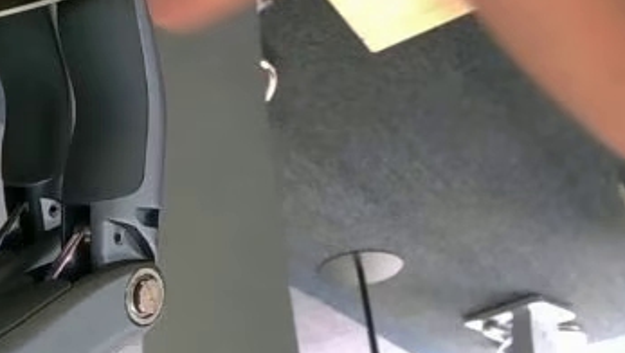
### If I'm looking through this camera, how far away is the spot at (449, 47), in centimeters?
183.4 centimeters

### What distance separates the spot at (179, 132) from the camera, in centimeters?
118.0 centimeters

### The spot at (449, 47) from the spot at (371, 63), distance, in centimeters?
17.2 centimeters

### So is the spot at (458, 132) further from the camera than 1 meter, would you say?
Yes

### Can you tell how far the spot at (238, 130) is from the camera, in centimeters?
120.1 centimeters

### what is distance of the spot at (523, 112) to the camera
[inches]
83.2 inches

